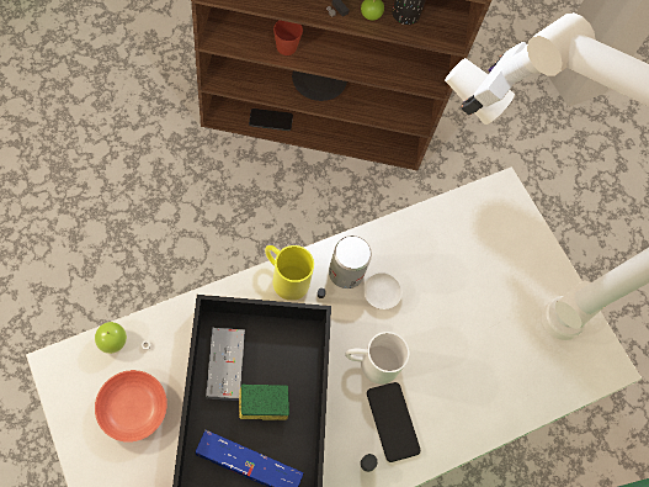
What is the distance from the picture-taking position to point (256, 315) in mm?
1599

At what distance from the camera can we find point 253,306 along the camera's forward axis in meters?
1.551

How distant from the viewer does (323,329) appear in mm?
1586

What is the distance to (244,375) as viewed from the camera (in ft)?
5.091

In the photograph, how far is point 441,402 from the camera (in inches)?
61.98

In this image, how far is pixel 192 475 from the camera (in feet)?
4.823

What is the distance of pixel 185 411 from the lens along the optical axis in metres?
1.442

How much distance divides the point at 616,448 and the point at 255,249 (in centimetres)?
129.3

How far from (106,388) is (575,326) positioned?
901 millimetres

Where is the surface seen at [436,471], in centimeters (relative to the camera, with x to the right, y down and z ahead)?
(20.9, 42.6, 152.2)

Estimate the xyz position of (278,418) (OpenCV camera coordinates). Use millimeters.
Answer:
(-85, 325, 1498)

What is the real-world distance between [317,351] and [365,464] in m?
0.233

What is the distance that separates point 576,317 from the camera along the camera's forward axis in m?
1.543

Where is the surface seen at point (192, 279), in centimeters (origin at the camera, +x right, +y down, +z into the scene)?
(-43.1, 11.7, 260.5)

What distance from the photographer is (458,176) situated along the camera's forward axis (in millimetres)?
2856
